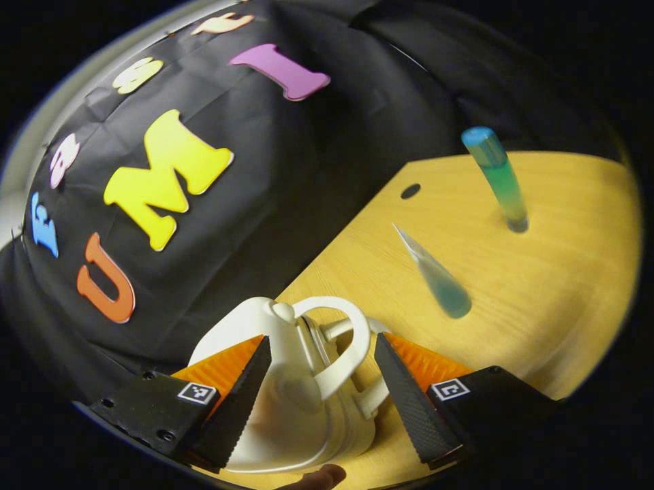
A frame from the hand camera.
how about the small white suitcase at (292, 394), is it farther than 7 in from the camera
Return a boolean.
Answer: false
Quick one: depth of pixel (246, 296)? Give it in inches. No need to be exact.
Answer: roughly 21 in
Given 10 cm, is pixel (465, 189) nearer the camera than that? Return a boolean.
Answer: false
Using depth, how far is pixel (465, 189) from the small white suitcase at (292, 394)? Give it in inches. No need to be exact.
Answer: roughly 16 in
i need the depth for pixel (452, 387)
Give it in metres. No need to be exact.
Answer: roughly 0.06 m
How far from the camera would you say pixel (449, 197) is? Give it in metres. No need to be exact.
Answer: roughly 0.35 m
